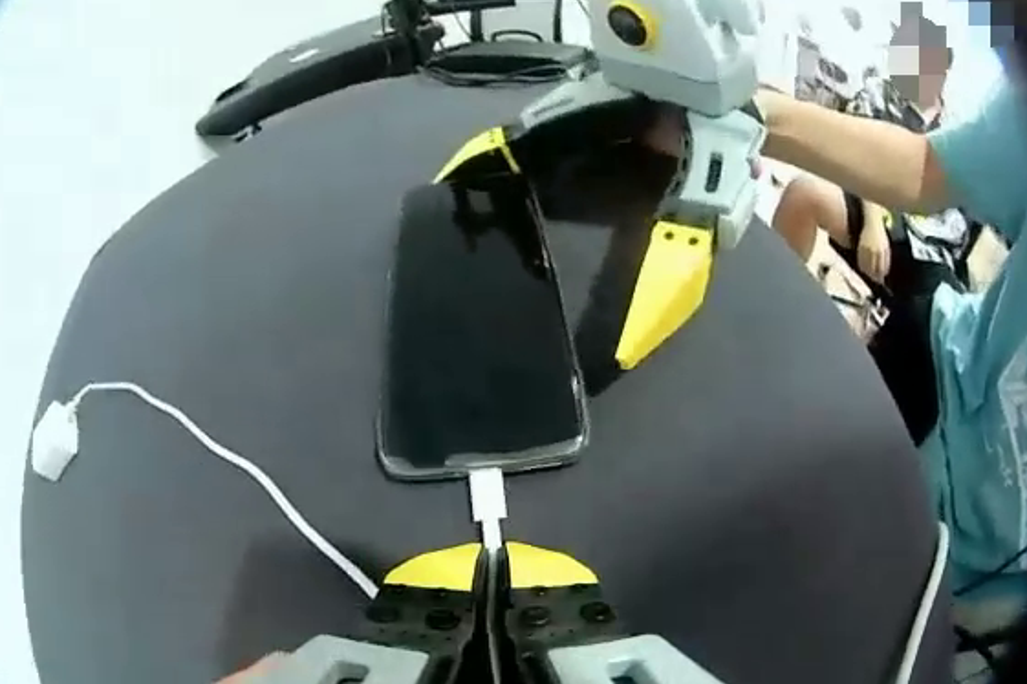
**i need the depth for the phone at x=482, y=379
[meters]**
0.14 m

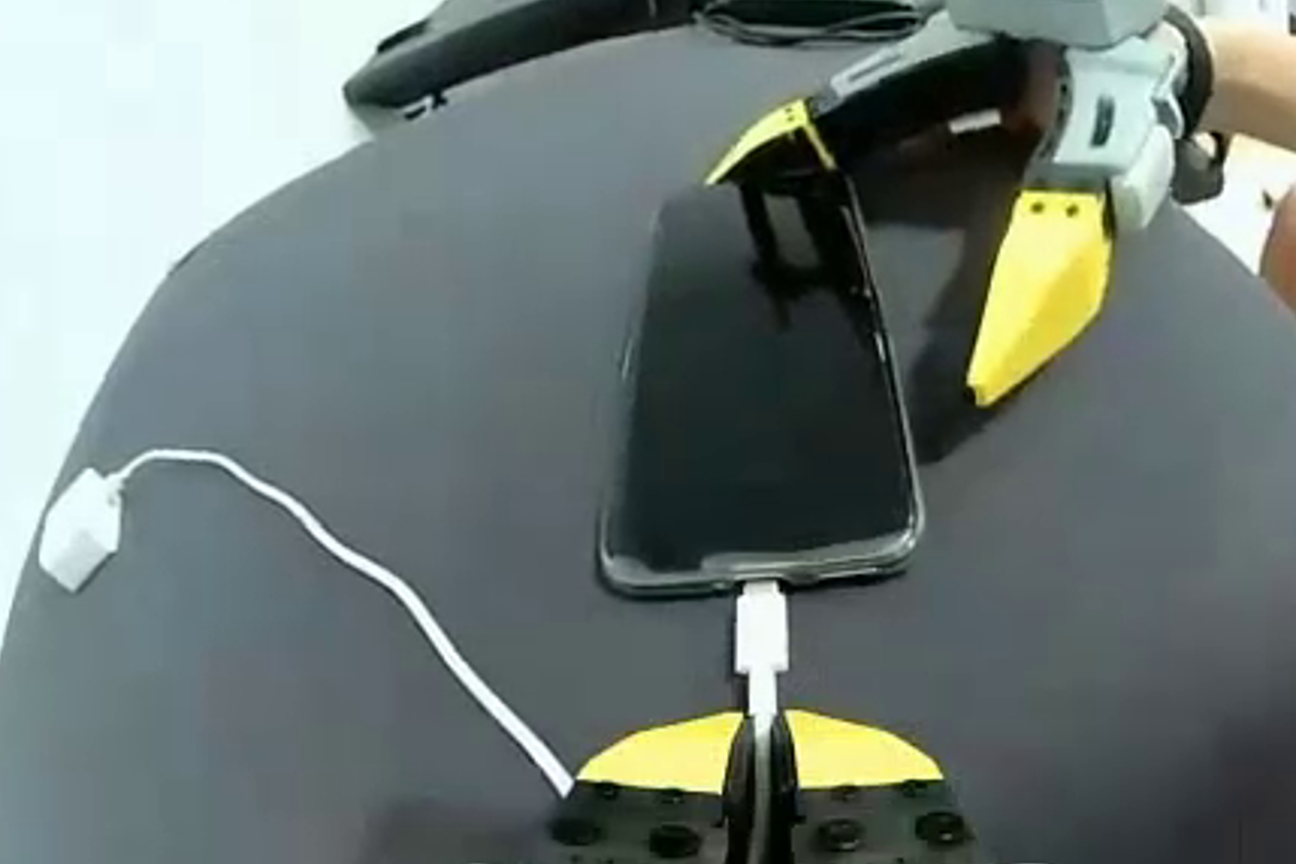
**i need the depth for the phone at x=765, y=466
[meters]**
0.16 m

